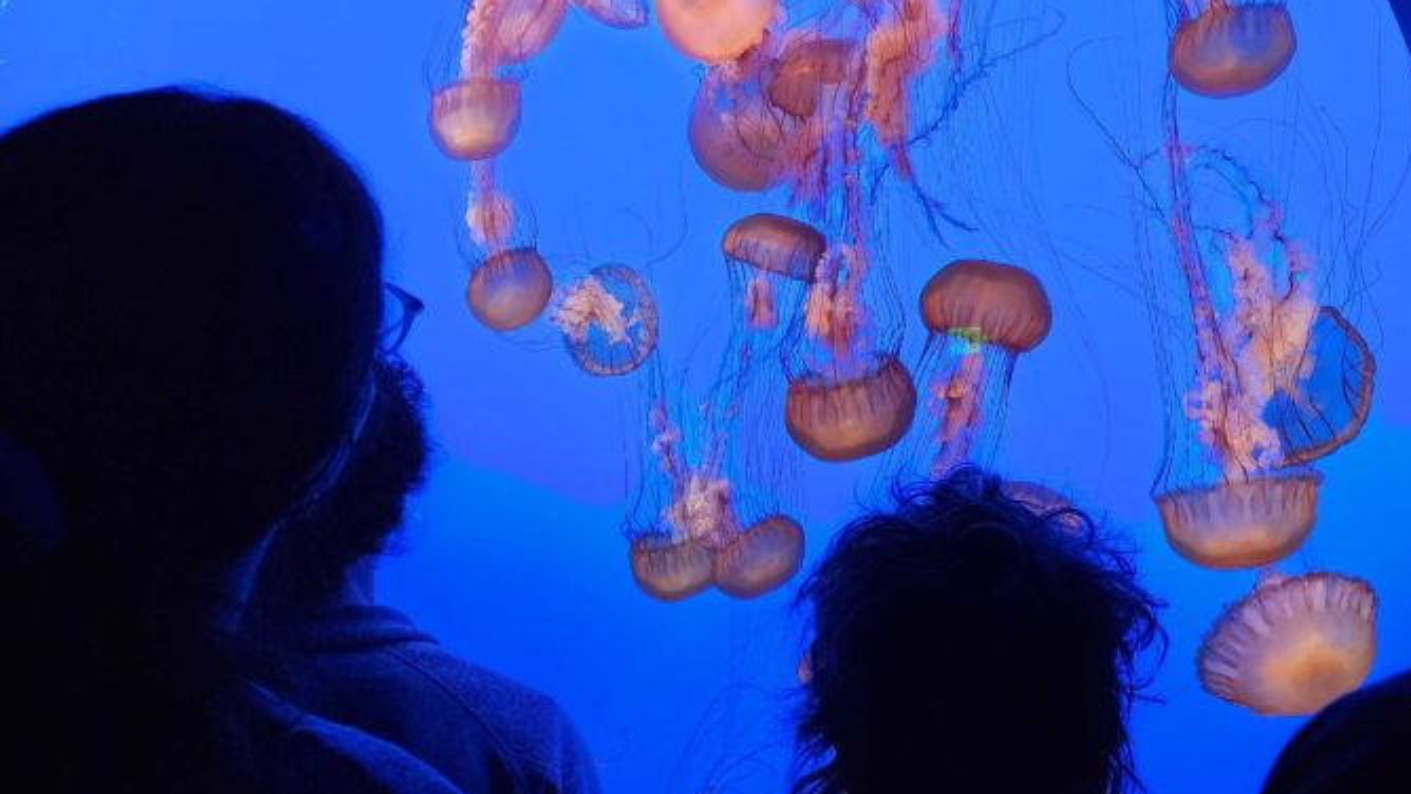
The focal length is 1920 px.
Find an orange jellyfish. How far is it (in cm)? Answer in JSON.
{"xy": [1253, 368], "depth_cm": 171.2}
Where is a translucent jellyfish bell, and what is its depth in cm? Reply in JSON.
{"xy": [1291, 645], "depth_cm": 169.1}
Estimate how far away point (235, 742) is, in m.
0.790
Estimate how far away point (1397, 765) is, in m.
0.781
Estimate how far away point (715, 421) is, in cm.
190.7
